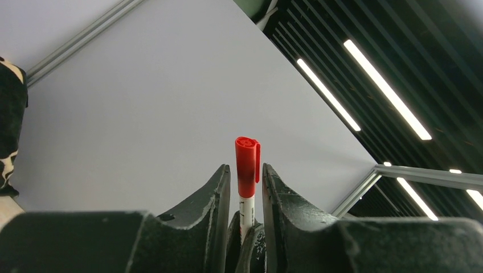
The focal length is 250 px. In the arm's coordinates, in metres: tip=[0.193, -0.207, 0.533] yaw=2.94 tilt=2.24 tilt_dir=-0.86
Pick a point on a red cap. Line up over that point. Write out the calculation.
Red cap: pixel (247, 145)
Where the gripper would land: (244, 169)
Gap right in the image ≈ -0.007 m
Gap up in the image ≈ -0.014 m (measured in the arm's xy plane; from this camera angle, the point appears above the landing spot)
Image right, in the arm's axes = (cos(yaw), sin(yaw)) = (cos(2.94), sin(2.94)) = (-0.980, 0.200)
Image up, in the arm's axes = (-sin(yaw), cos(yaw)) = (-0.200, -0.980)
Move = gap right · image right + gap up · image up = -0.007 · (-0.980, 0.200) + (-0.014) · (-0.200, -0.980) = (0.010, 0.012) m
Goal = tip + move = (0.193, -0.207) + (0.010, 0.012) = (0.203, -0.195) m
Length of the move = √(0.010² + 0.012²) = 0.016 m
Lined up to begin with (within 0.02 m)? 0.016 < 0.02, so yes
